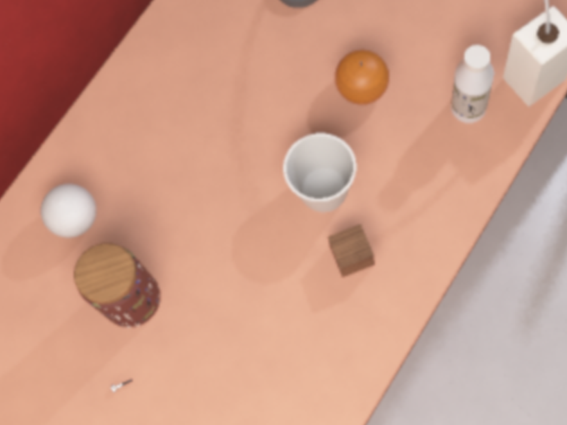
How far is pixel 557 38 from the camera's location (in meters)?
1.181

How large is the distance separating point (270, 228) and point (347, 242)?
4.46 inches

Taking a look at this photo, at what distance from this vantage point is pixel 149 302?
1.214 m

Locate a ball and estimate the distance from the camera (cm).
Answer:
[69, 210], 124.5 cm

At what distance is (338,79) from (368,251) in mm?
230

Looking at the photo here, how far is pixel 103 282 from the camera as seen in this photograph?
44.87 inches

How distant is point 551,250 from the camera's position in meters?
2.115

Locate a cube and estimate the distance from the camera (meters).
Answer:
(352, 250), 1.212 meters

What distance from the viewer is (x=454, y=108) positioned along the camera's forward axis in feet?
4.203

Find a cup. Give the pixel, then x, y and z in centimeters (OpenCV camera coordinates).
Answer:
(320,171), at (4.7, -5.3, 129.1)

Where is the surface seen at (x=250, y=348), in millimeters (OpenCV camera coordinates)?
(-40, 165, 1231)

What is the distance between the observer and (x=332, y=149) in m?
1.246

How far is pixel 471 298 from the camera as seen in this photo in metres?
2.100

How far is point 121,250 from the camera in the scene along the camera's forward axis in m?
1.150

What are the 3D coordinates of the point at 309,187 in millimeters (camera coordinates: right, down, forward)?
(33, -32, 1286)
